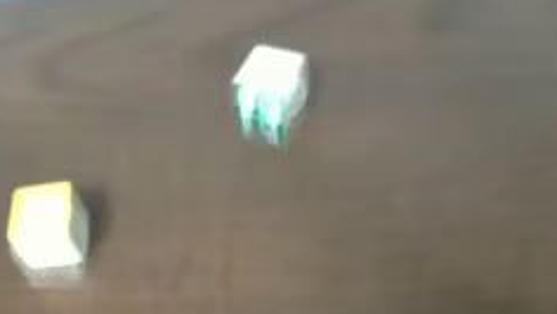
- Width of the block at (x=270, y=83) please. Tell me briefly.
- Something like 1.5 inches.
- Depth of the block at (x=270, y=83) from the viewer? Answer in a sentence.
- The depth is 15.7 inches.
